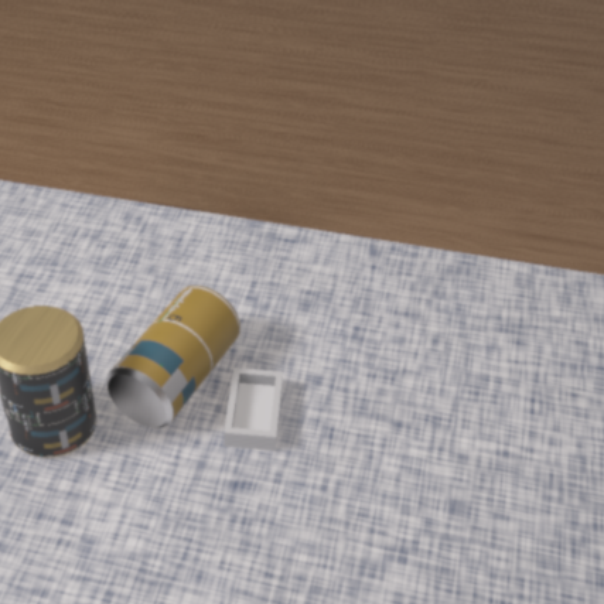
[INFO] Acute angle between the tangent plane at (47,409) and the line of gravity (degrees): 0
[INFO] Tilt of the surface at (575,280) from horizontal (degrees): 0
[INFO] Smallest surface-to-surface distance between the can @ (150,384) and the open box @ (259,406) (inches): 0.5
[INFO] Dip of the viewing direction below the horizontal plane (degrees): 43
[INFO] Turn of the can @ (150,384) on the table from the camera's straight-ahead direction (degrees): 24
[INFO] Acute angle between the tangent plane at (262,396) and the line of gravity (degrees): 90
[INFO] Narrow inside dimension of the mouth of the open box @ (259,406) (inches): 1.2
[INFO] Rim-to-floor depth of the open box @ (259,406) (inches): 0.5
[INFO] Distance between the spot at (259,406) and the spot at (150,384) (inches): 4.2
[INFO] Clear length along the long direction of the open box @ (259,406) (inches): 2.4
